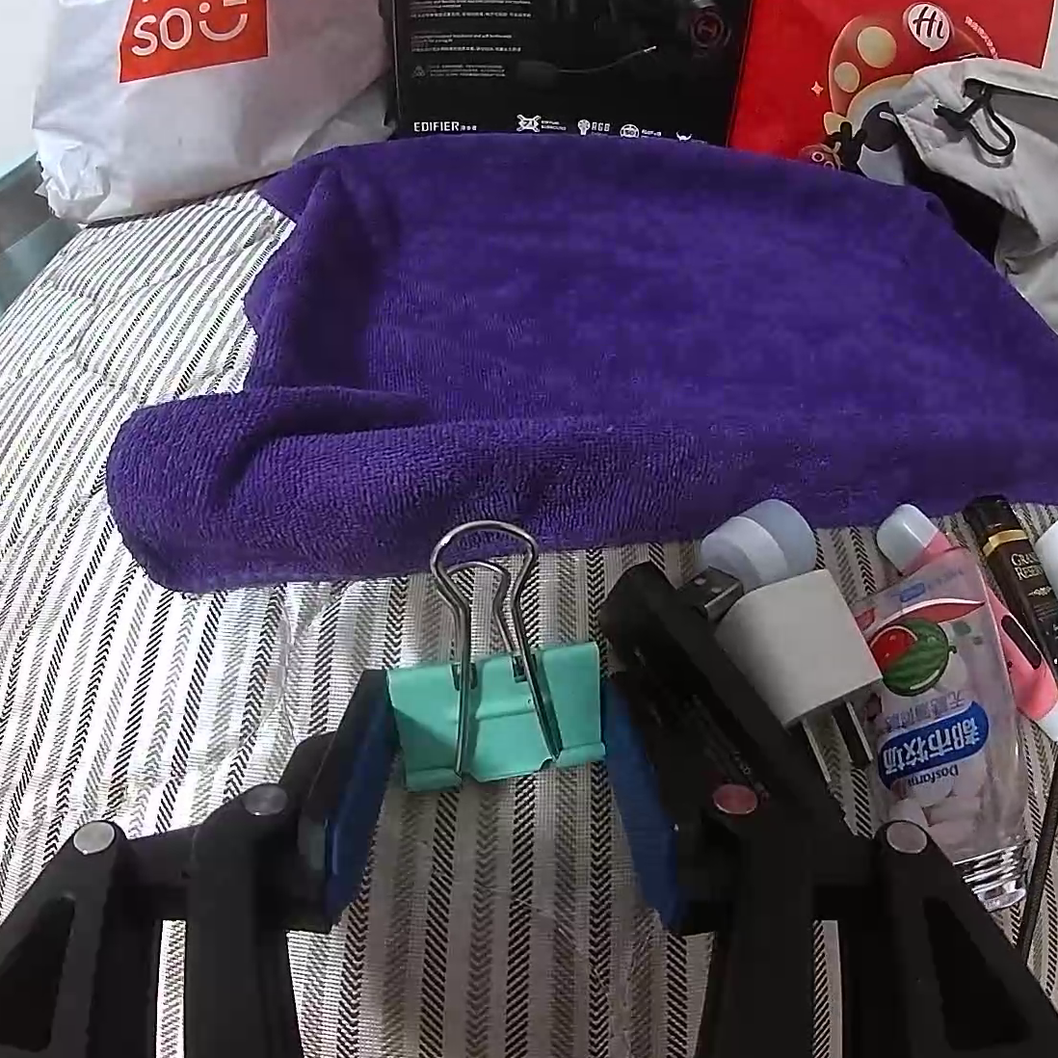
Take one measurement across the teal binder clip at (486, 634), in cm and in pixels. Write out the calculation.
Physical span: about 5.6 cm
Edge pixels: (466, 524), (512, 777)
Span in pixels = sqrt((512 - 466)^2 + (777 - 524)^2) = 257 px
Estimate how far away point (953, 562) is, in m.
0.107
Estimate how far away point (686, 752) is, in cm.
8.3
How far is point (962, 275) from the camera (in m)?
0.222
